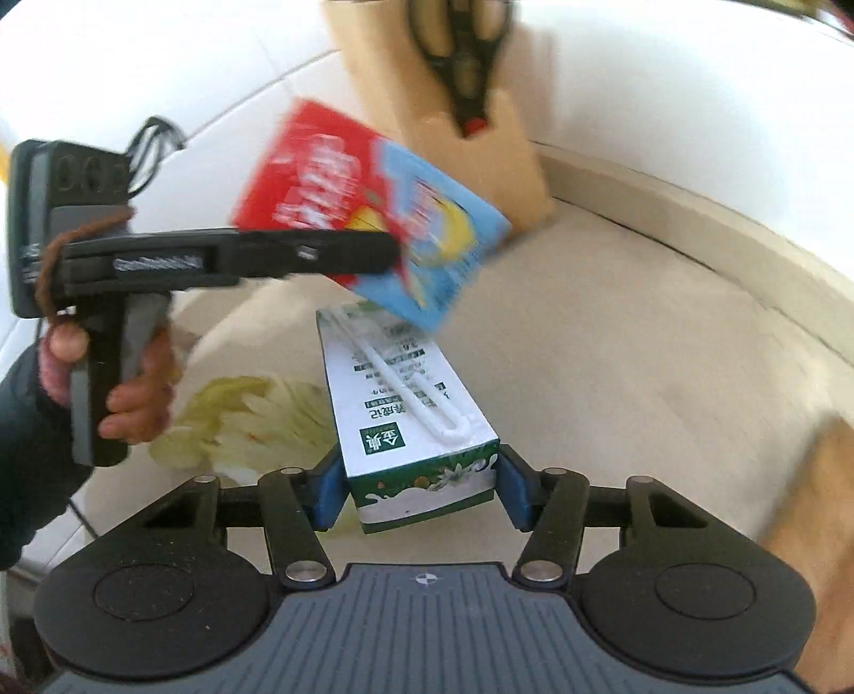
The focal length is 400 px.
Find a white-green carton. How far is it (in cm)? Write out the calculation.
Pixel: (411, 422)
Endpoints: (335, 423), (469, 394)
Size in the image = √((469 - 335)² + (423 - 394)²) = 137 px
Real size ≈ 4.1 cm
Distance from the camera = focal length · real size / size in the image = 400 · 4.1 / 137 = 12.0 cm
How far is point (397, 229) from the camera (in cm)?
13.6
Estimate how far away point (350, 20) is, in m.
0.175
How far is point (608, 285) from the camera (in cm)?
21.9
